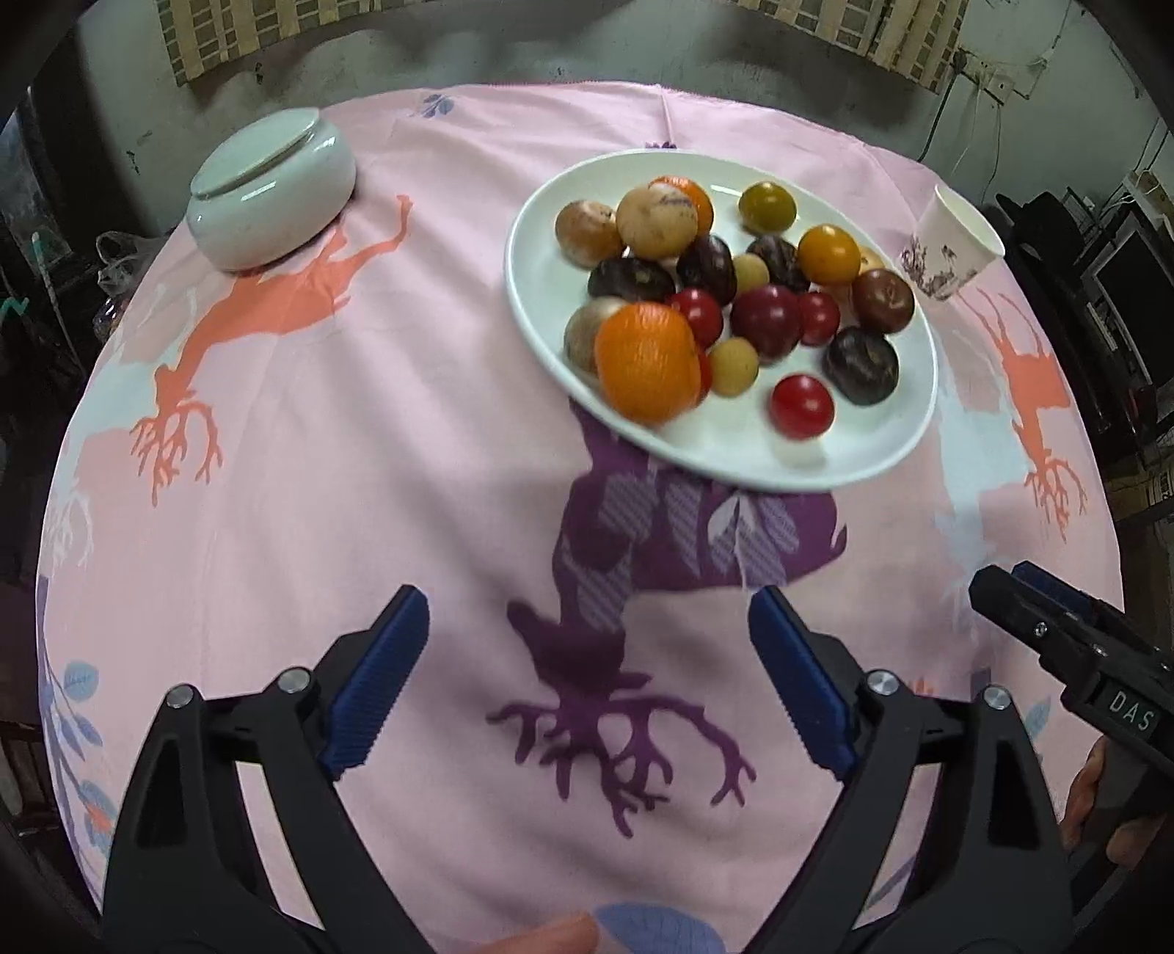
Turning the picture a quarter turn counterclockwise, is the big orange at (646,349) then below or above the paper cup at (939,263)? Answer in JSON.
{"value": "below"}
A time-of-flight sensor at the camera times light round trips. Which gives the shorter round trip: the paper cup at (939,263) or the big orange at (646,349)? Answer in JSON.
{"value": "the big orange"}
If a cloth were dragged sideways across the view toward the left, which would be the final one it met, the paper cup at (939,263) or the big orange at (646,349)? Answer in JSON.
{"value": "the big orange"}
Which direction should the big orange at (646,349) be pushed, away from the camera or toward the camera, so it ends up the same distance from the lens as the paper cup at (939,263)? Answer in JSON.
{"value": "away from the camera"}
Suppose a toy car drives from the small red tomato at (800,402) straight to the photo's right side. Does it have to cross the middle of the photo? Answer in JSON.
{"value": "no"}
